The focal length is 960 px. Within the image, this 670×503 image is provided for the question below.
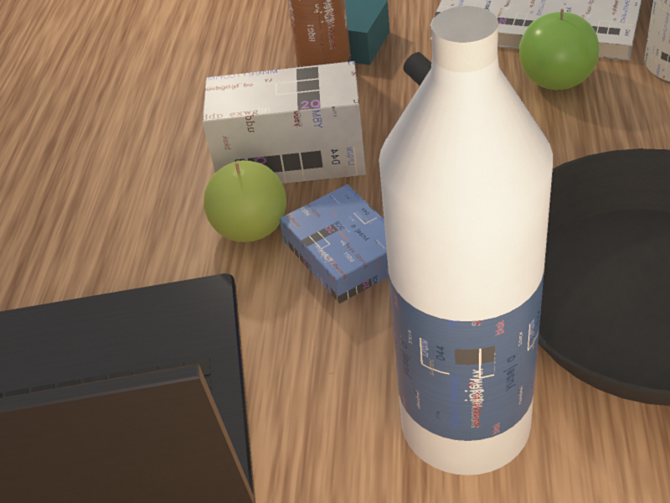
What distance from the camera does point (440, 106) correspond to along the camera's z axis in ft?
1.468

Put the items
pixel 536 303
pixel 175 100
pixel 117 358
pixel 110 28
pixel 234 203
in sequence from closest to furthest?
pixel 536 303
pixel 117 358
pixel 234 203
pixel 175 100
pixel 110 28

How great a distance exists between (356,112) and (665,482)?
37.3 centimetres

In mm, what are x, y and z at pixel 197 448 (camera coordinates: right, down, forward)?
(-75, 108, 522)

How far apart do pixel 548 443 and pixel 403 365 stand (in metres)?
0.128

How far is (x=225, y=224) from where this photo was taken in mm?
761

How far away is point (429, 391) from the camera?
1.874ft

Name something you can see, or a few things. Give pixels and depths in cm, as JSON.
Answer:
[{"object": "box", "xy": [339, 242], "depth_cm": 74.5}, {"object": "bottle", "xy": [466, 251], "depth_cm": 47.6}]

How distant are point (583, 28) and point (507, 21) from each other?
0.379ft

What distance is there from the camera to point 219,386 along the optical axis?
26.75 inches

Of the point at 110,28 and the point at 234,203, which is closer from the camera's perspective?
the point at 234,203

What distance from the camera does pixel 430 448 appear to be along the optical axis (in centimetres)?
61.7

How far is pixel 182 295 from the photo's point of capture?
0.745 metres

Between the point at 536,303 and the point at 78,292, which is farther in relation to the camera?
the point at 78,292

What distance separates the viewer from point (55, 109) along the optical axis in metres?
0.957

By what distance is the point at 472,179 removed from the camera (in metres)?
0.453

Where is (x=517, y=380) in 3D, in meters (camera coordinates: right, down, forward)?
(0.108, 0.076, 0.567)

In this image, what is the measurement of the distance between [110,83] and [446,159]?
2.006ft
